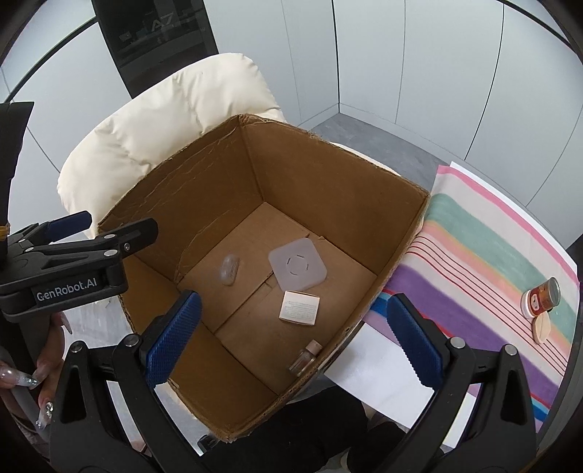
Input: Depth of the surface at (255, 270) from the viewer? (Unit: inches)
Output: It's about 15.8 inches away.
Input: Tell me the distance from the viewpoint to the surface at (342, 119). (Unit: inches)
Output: Somewhere near 53.3 inches.
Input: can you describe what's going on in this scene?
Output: an open brown box holding a few small pale and clear items sits in the middle, with black gripper parts around the edges of the view. a striped cloth with a couple of small objects on it is off to the right, and a puffy cushion-like thing is behind the box. the background is mostly pale panels with a patch of grey floor.
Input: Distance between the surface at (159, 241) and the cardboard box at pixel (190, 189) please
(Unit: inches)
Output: The distance is about 4.0 inches.
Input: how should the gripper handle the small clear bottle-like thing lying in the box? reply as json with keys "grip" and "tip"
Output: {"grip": "gentle pinch across its sides", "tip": "close slowly so it doesn't roll or get squashed, and keep clear of the box walls"}
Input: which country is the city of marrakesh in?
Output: marrakesh is in morocco.
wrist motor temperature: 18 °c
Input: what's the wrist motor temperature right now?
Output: the wrist motor is at 18 °c.
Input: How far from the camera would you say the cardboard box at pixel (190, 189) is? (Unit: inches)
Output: Somewhere near 12.9 inches.
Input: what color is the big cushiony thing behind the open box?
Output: cream or off-white
